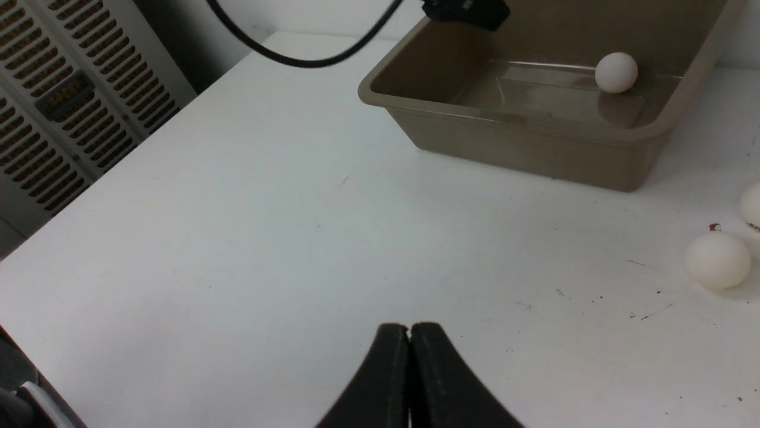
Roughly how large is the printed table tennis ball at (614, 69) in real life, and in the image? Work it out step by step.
Physical size: about 3.8 cm
Opposite edges: (607, 55), (625, 90)
Size in the image = sqrt((625 - 607)^2 + (90 - 55)^2) = 39 px
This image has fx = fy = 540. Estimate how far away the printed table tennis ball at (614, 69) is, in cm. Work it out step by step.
Distance = focal length * physical size / size in the image = 540 * 3.8 / 39 = 52.6 cm
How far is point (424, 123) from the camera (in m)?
0.530
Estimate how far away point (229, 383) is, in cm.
46.8
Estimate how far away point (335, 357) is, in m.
0.449
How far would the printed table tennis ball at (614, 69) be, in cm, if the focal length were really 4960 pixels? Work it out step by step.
Distance = focal length * physical size / size in the image = 4960 * 3.8 / 39 = 483.3 cm
